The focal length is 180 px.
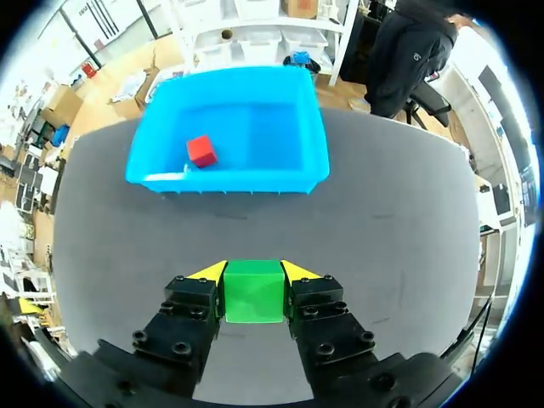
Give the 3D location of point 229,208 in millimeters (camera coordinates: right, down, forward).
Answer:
(-41, 12, 222)

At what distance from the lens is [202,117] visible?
0.841ft

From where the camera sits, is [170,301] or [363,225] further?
[363,225]

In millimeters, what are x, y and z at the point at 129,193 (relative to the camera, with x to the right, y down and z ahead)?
(-214, -9, 233)

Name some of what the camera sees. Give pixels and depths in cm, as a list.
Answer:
- green cube (252, 291): 8.6 cm
- blue plastic box (311, 150): 18.0 cm
- red cube (201, 151): 21.2 cm

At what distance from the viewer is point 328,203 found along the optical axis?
0.716 ft

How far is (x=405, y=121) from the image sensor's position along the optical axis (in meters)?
1.07

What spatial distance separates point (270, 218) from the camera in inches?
8.54

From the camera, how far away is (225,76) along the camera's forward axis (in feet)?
0.67

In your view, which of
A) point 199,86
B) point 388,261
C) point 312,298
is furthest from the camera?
point 199,86

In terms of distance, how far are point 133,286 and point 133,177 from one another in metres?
0.17

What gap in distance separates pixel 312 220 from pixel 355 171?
97mm

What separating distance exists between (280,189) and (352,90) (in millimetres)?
1498

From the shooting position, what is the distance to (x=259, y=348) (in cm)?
17.4

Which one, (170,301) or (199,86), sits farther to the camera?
(199,86)

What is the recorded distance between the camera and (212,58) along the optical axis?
3.167ft

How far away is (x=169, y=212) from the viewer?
8.79 inches

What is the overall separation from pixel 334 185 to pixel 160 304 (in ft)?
0.96
